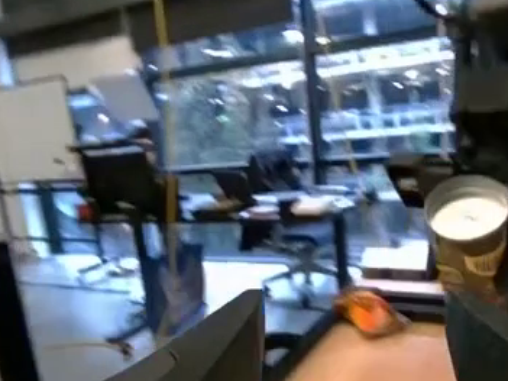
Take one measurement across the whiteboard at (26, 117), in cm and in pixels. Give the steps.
Physical size ≈ 76.5 cm
Endpoints: (20, 84), (37, 178)
Size in pixels = √((37 − 20)² + (178 − 84)²) = 96 px
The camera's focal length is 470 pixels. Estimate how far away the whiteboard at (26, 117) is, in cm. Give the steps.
Distance = focal length × physical size / size in pixels = 470 × 76.5 / 96 = 374.5 cm
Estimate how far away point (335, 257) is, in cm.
244.6
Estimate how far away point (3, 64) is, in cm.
419.3
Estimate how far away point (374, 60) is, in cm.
324.1
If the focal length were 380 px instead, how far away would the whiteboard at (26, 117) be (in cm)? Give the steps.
Distance = focal length × physical size / size in pixels = 380 × 76.5 / 96 = 302.8 cm
